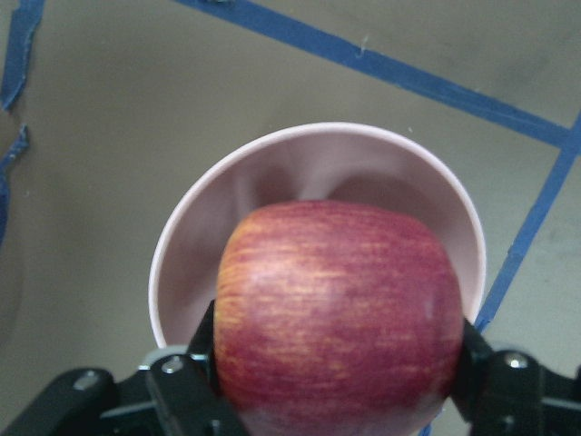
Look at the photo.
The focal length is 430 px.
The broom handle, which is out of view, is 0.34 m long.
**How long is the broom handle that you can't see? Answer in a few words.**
0.34 m

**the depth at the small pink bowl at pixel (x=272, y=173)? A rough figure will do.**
About 16 cm from the camera.

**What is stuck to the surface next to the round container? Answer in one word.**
Tape

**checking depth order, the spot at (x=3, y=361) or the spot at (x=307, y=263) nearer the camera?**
The spot at (x=307, y=263), I think.

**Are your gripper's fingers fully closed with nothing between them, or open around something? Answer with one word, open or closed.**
Open

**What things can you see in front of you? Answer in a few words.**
Apple, pink bowl, blue tape, gripper fingers

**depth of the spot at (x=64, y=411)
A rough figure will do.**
It's 9 cm away.

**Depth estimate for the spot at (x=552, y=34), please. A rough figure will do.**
Depth: 19 cm.

